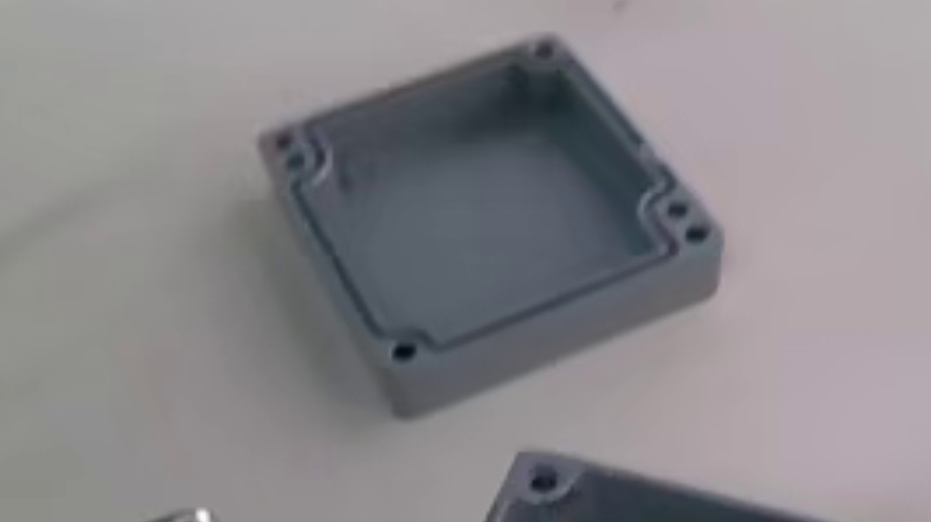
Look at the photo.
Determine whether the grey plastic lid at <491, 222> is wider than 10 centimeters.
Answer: no
